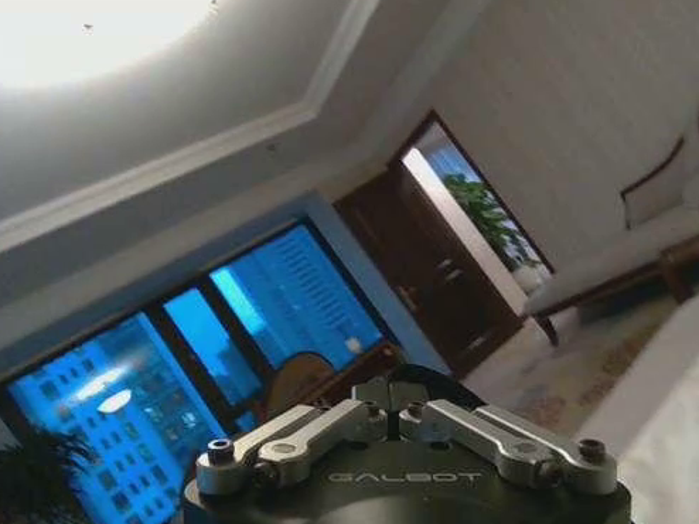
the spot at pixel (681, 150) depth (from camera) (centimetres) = 326
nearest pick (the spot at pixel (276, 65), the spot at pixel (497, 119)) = spot at pixel (276, 65)
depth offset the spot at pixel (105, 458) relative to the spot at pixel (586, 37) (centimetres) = 105
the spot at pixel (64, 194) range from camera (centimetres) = 325
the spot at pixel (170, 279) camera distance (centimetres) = 510
